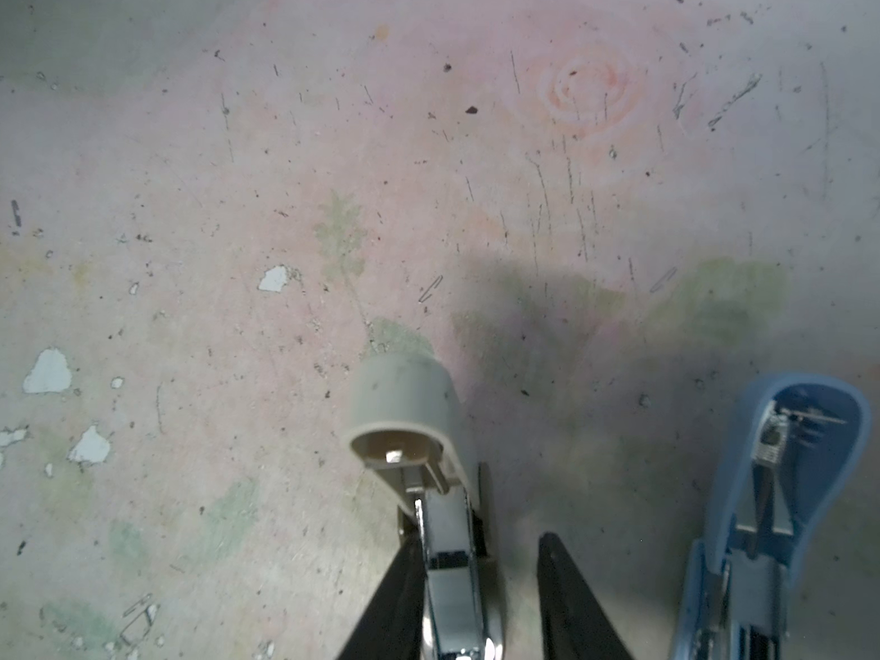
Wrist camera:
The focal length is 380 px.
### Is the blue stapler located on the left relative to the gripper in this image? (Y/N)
N

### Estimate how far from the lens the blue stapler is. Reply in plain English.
Along the camera's viewing axis, the blue stapler is 107 mm out.

